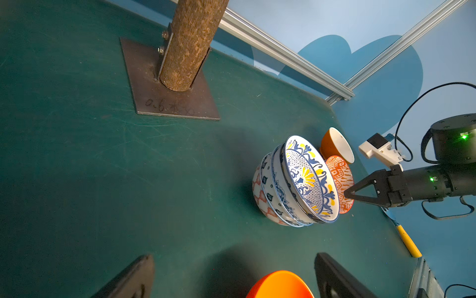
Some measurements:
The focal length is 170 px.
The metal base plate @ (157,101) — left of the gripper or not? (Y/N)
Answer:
Y
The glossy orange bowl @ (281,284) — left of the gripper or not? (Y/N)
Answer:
N
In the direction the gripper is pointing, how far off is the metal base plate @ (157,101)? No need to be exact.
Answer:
0.20 metres
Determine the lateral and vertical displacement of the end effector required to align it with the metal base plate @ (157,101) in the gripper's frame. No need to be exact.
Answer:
left by 0.12 metres, up by 0.05 metres
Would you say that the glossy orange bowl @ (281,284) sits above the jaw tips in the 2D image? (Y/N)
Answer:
N
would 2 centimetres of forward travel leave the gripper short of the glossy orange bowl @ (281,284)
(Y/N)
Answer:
Y
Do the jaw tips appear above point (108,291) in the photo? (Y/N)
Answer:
Y
